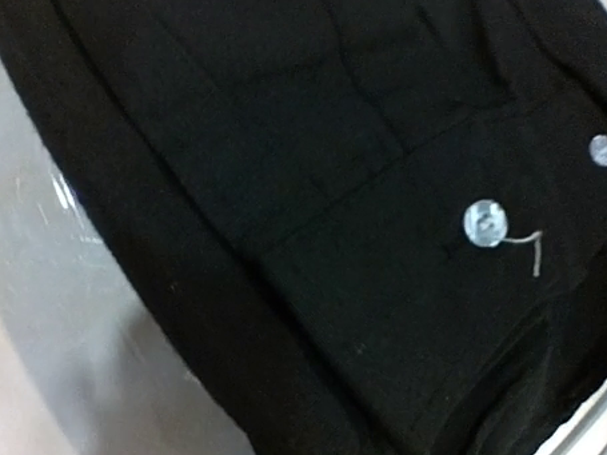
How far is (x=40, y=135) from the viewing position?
0.340ft

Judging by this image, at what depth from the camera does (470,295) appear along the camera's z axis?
137mm

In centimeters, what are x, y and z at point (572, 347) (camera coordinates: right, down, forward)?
(10.8, 4.8, 15.6)

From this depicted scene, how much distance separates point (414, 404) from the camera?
120 millimetres

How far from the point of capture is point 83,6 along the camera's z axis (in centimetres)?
11.0

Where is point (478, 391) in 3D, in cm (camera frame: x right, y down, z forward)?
(5.6, 5.3, 13.3)

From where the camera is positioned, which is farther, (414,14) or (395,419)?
(414,14)

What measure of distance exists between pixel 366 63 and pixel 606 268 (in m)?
0.132

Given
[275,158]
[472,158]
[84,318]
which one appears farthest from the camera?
[472,158]

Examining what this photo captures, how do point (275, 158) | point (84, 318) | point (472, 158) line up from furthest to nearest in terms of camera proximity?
point (472, 158)
point (275, 158)
point (84, 318)

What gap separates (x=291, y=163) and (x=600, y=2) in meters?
0.216

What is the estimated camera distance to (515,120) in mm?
160

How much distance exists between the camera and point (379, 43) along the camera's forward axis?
144mm

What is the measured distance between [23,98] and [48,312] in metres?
0.056

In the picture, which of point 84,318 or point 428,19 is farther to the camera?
point 428,19

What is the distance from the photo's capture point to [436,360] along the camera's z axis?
12.6 cm

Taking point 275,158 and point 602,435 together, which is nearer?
point 275,158

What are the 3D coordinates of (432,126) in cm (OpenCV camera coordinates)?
(4.3, -3.4, 14.5)

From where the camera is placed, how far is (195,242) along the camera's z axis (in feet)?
0.370

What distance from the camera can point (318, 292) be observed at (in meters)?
0.120

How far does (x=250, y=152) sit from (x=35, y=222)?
0.198 feet

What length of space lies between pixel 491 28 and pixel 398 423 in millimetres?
154

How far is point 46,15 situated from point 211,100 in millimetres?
56
